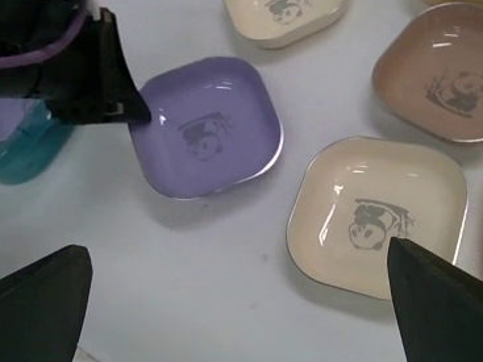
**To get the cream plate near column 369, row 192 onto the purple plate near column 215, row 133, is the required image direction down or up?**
Up

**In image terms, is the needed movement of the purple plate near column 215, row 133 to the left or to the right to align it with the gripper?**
Right

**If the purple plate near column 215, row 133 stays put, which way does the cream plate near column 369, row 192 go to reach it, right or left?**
Left

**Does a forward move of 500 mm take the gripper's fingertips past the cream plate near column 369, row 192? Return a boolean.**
True

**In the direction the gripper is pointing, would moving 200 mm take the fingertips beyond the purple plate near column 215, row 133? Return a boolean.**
False

